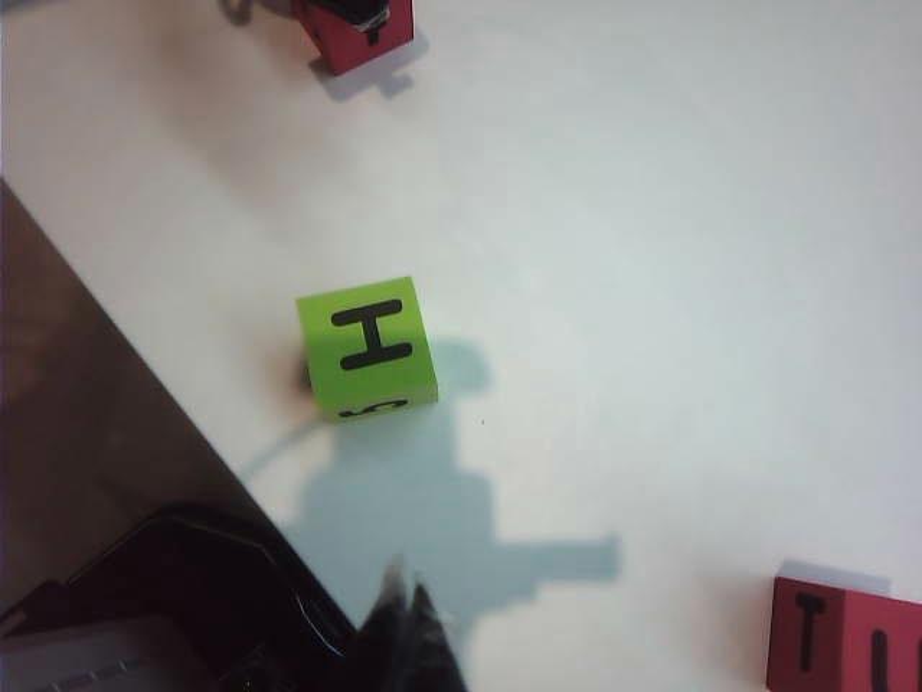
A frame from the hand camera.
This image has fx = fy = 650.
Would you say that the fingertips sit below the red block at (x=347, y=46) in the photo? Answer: Yes.
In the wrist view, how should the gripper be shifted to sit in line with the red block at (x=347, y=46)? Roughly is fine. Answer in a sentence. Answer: Shift 6 cm to the left and 3 cm up.
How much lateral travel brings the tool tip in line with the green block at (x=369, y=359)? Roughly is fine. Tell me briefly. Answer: Something like 4 cm to the left.
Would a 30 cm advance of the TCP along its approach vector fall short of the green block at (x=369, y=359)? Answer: no
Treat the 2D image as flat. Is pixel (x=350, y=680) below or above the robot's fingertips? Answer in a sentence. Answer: In the 2D image, pixel (x=350, y=680) is below the robot's fingertips.
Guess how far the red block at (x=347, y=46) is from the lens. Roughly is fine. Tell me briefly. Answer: Estimated at 35 cm.
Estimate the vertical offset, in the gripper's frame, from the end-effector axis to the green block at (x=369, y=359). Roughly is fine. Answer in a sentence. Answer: The gripper's vertical error to the green block at (x=369, y=359), expressed in its own frame, is 7 cm down.
